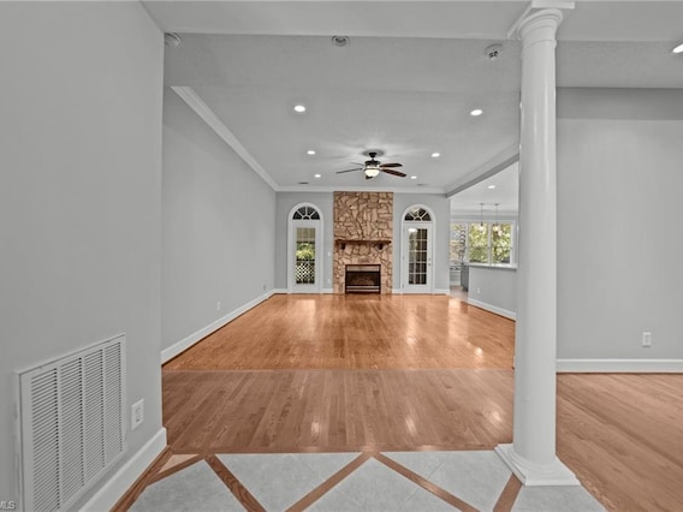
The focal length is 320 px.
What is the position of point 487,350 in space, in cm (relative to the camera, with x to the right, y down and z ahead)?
(169, 109, 360)

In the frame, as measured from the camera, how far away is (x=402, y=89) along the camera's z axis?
2.97 metres

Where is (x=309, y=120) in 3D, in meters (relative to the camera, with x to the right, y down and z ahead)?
(-0.41, -1.76, 4.12)

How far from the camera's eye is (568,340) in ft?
9.65

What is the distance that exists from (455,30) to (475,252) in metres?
11.4

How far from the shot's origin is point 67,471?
46.5 inches

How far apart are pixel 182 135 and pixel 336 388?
9.80 feet

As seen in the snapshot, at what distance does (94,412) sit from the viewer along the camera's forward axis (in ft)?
4.30

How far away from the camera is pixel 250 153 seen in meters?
5.54

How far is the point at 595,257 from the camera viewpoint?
2927 mm

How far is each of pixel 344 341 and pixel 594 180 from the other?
312cm

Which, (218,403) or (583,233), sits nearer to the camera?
(218,403)

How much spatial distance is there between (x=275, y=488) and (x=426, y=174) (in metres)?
6.55

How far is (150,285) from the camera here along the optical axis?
178 centimetres

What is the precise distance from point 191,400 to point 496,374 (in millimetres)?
2609

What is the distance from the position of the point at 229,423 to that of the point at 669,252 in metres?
4.12

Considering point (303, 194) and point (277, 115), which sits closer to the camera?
point (277, 115)

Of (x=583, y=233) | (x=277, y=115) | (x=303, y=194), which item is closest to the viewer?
(x=583, y=233)

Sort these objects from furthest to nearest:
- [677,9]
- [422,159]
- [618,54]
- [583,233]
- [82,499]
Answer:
[422,159]
[583,233]
[618,54]
[677,9]
[82,499]

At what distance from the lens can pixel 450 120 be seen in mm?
4099

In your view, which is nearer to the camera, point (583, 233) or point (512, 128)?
point (583, 233)

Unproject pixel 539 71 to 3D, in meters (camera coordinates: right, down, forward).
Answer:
(1.01, -0.94, 1.58)

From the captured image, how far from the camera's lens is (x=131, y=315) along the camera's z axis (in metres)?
1.62
